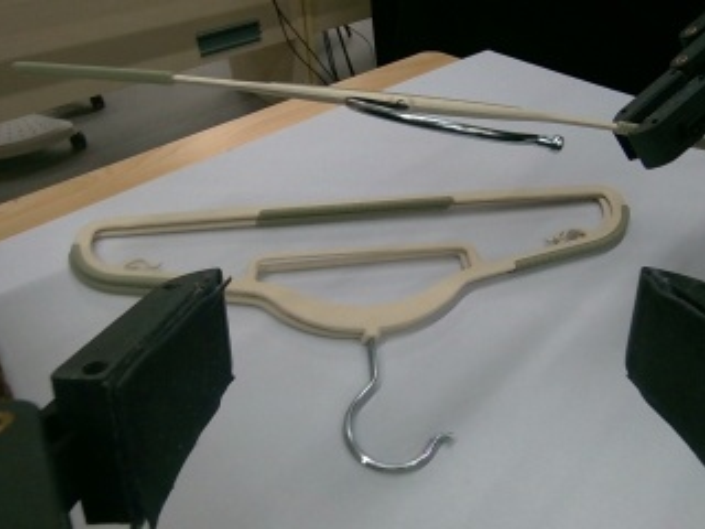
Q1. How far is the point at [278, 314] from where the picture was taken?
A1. 0.301 meters

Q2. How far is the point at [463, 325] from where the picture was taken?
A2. 0.291 meters

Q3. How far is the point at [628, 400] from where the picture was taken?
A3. 0.245 meters

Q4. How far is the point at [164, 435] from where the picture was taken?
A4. 0.074 meters

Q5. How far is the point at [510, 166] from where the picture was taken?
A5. 0.419 meters

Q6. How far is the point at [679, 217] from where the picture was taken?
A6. 0.354 meters

